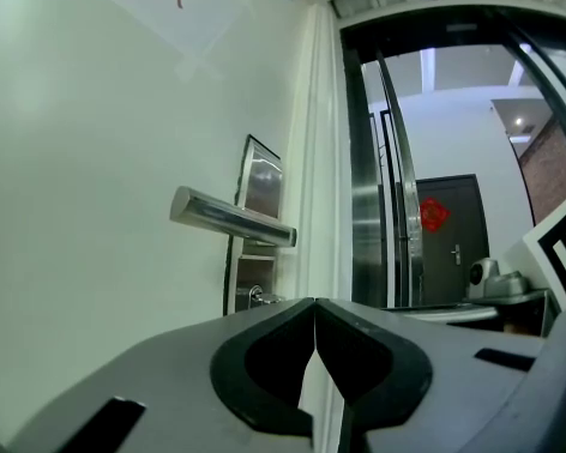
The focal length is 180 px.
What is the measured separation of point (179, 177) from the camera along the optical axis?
0.155 metres

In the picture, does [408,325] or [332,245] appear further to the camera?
[332,245]

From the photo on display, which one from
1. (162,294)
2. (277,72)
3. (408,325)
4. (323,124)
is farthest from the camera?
(323,124)

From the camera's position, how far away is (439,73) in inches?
83.24

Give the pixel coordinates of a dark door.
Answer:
[452, 255]

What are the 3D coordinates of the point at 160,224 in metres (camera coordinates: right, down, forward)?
(-0.104, 0.000, 0.141)

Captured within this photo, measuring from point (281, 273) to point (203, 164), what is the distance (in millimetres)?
172

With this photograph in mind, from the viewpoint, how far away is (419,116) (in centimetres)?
239.3

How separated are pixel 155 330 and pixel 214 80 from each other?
26.3 centimetres

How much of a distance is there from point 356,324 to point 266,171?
0.214m

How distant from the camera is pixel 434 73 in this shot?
2.177 m

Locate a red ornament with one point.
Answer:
(434, 215)

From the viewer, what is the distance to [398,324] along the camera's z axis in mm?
69

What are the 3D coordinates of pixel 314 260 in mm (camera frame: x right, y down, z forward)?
(48, 53, 274)

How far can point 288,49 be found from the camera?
12.25 inches

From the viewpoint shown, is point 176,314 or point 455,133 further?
point 455,133

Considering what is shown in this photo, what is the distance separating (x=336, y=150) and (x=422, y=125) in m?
3.481

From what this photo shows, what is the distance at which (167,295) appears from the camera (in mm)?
142

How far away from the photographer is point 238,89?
20.6 centimetres
